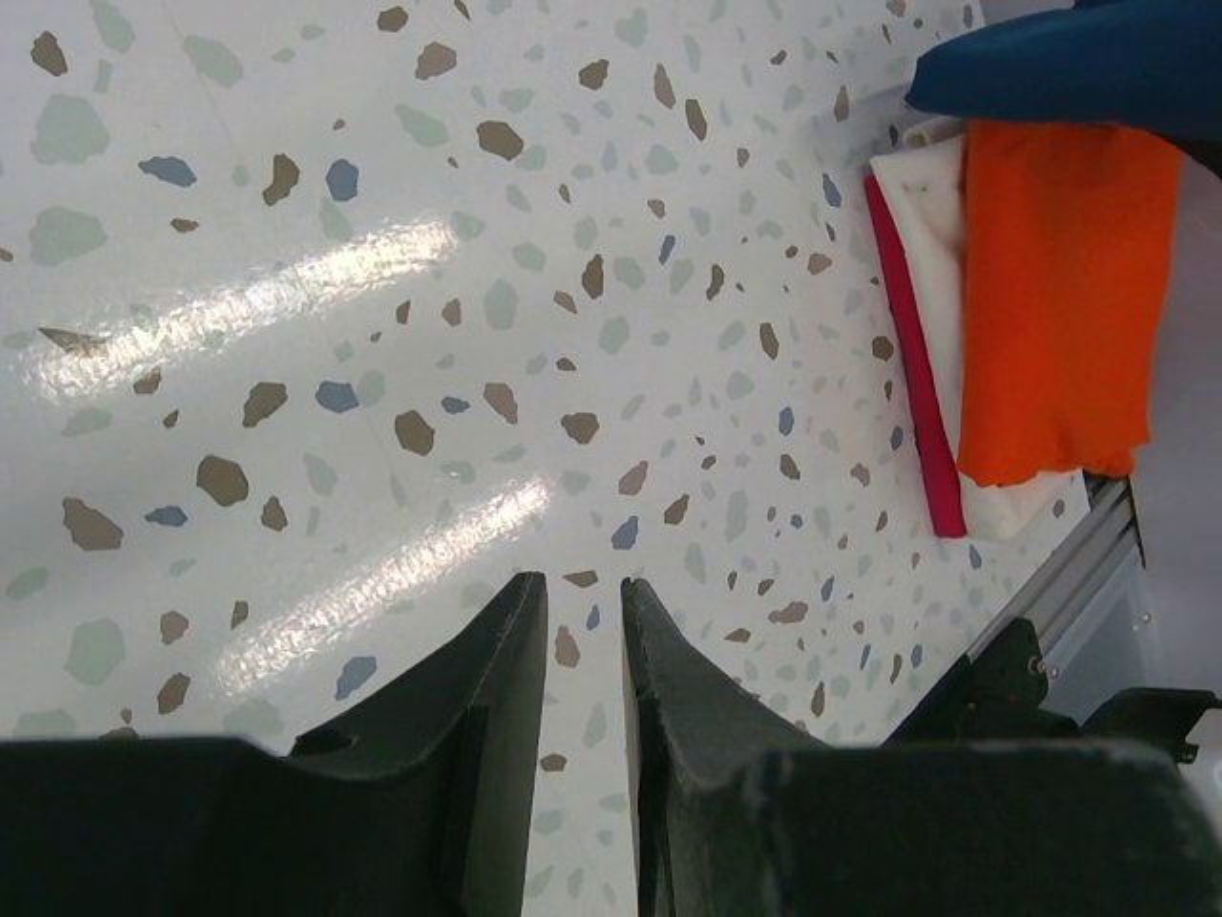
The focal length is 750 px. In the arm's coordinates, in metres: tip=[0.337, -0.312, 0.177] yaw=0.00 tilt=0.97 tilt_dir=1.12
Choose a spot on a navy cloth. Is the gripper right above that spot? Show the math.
Navy cloth: at (1100, 62)
Going straight down, the gripper lands at: (367, 526)
Offset right in the image: about 0.275 m
Offset up in the image: about 0.199 m
Image right, in the arm's axes = (cos(yaw), sin(yaw)) = (cos(0.00), sin(0.00)) = (1.000, 0.000)
Image up, in the arm's axes = (-sin(yaw), cos(yaw)) = (0.000, 1.000)
Move = offset right * image right + offset up * image up = 0.275 * (1.000, 0.000) + 0.199 * (0.000, 1.000) = (0.275, 0.199) m
Target = tip + move = (0.337, -0.312) + (0.275, 0.199) = (0.612, -0.113) m
Length of the move = sqrt(0.275^2 + 0.199^2) = 0.339 m
Lined up (within 0.02 m)? 0.339 >= 0.02, so no
